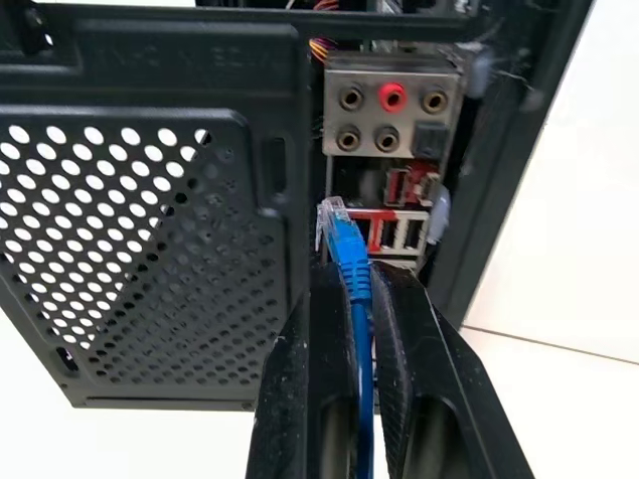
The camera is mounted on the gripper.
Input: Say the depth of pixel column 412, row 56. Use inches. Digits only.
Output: 4.4
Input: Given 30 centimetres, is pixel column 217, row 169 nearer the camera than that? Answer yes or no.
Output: Yes.
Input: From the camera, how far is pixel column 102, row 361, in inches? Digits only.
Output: 7.1
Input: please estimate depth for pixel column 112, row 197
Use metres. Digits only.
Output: 0.125
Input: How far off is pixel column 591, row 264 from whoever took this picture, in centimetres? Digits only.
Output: 25.3
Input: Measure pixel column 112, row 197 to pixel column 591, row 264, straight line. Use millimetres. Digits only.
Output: 273
